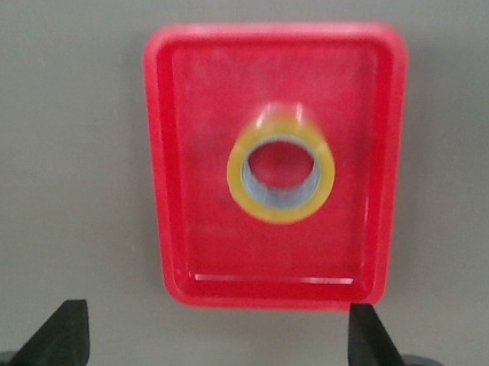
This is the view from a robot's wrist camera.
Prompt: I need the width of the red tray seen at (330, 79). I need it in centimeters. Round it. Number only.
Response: 26

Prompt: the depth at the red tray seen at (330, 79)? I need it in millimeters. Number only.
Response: 473

